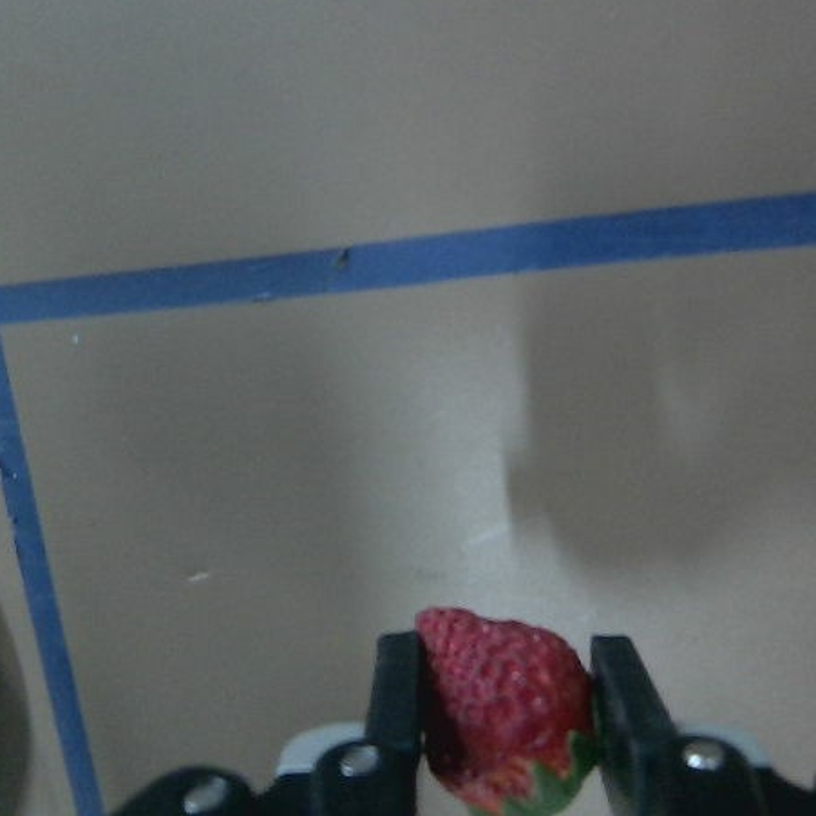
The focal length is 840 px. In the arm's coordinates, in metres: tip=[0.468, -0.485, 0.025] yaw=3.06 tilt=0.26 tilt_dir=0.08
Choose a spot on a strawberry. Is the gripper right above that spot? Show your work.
Strawberry: at (498, 710)
Going straight down, the gripper lands at: (505, 686)
Error right in the picture ≈ 0.003 m
Error up in the picture ≈ 0.008 m (measured parallel to the ground, though from here the point appears below the landing spot)
Picture right, in the arm's axes = (cos(yaw), sin(yaw)) = (cos(3.06), sin(3.06)) = (-0.997, 0.082)
Picture up, in the arm's axes = (-sin(yaw), cos(yaw)) = (-0.082, -0.997)
Move = error right × picture right + error up × picture up = 0.003 × (-0.997, 0.082) + 0.008 × (-0.082, -0.997) = (-0.004, -0.008) m
Target = tip + move = (0.468, -0.485) + (-0.004, -0.008) = (0.464, -0.493) m
Length of the move = √((-0.004)² + (-0.008)²) = 0.009 m
Lined up (within 0.02 m)? 0.009 < 0.02, so yes
